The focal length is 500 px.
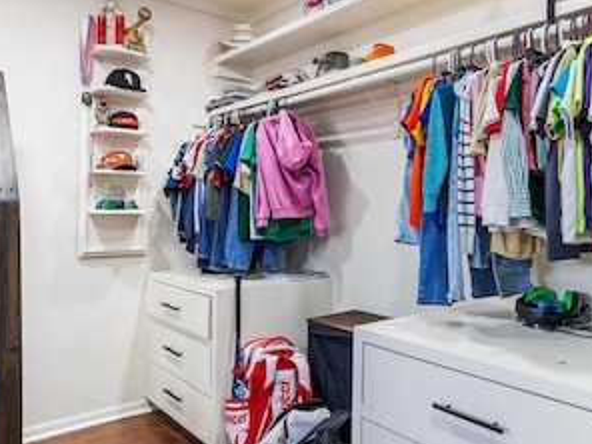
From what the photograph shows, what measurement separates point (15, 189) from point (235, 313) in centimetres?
114

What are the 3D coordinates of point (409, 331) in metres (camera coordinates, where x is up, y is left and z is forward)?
(-0.31, -0.33, 1.46)

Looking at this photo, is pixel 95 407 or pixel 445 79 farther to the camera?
pixel 95 407

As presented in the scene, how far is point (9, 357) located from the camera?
120cm

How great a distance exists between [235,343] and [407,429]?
37.8 inches

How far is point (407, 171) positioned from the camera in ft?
5.30

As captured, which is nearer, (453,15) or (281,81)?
(453,15)

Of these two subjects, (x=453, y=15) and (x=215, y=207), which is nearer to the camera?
(x=453, y=15)

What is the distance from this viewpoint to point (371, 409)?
4.88 ft

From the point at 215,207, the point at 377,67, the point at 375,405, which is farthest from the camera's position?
the point at 215,207

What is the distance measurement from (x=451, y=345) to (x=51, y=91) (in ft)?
7.02

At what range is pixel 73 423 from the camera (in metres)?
2.48

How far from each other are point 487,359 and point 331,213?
135 cm

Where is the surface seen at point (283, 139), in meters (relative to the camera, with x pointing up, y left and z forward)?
(0.37, 0.05, 2.15)

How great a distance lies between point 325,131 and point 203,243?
0.82 metres

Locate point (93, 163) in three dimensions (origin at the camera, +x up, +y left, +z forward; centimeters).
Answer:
(30, 101, 248)

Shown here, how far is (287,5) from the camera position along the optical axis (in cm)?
275

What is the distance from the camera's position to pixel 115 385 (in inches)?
103

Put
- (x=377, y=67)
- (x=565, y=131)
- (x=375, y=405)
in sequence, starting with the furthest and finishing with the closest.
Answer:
(x=377, y=67) > (x=375, y=405) > (x=565, y=131)

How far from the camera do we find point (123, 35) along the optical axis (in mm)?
2463

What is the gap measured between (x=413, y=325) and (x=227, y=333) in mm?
895

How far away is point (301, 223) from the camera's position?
7.53 ft

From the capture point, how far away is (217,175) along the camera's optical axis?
2359mm
